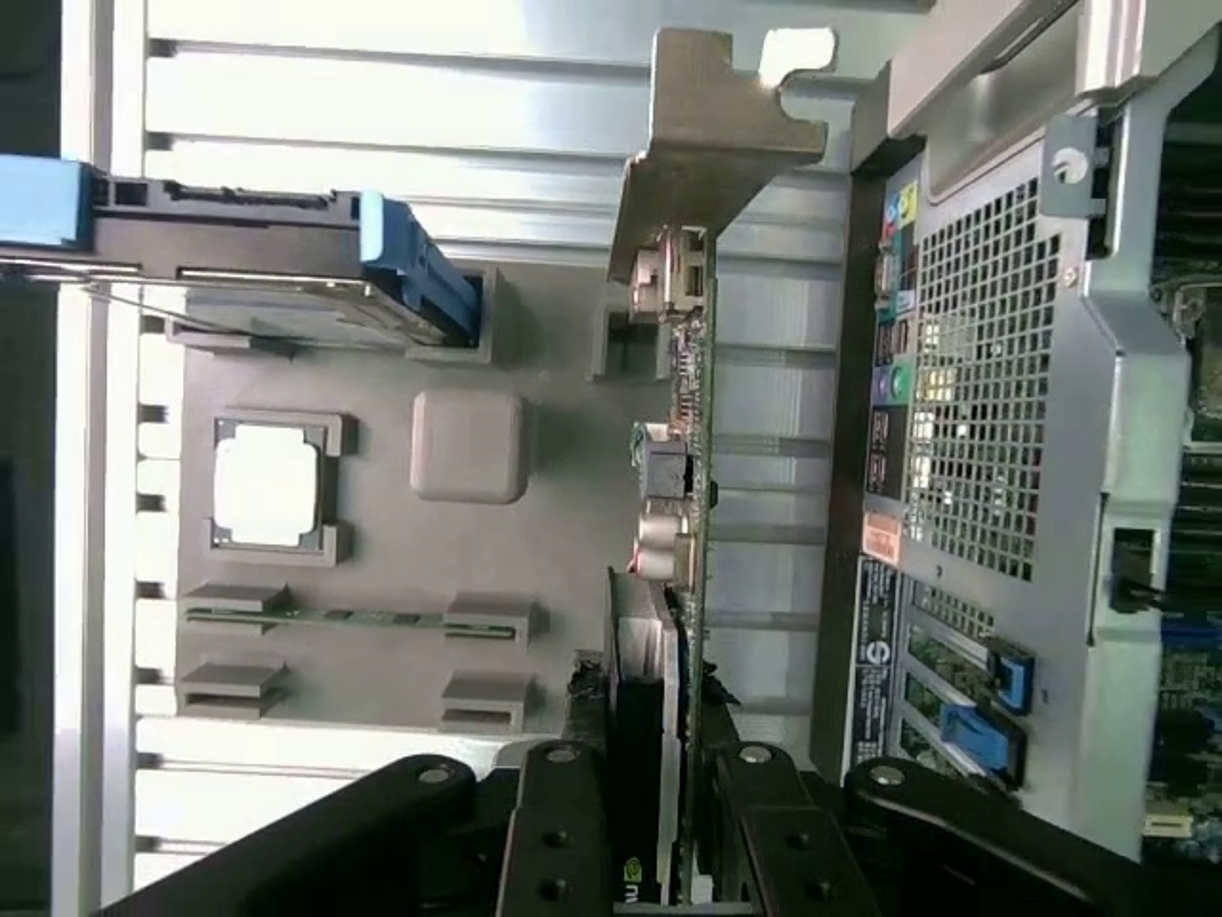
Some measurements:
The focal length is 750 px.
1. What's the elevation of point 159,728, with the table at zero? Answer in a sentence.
Measured up from the table, point 159,728 is at 0.0cm.
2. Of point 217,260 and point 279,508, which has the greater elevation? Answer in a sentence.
Of point 217,260 and point 279,508, point 217,260 is higher.
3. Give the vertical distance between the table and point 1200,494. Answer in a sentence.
Relative to the table, the height of point 1200,494 is 2.1cm.
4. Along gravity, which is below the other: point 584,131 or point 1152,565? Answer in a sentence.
Of point 584,131 and point 1152,565, point 584,131 is lower.
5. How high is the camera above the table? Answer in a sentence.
The lens's height over the table is 33.7cm.
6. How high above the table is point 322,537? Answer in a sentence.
Relative to the table, the height of point 322,537 is 1.8cm.
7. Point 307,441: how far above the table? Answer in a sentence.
Measured up from the table, point 307,441 is at 1.8cm.
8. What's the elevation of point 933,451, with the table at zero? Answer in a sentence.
Point 933,451 is 7.8cm above the table.
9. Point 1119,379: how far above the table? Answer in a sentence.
Relative to the table, the height of point 1119,379 is 17.0cm.
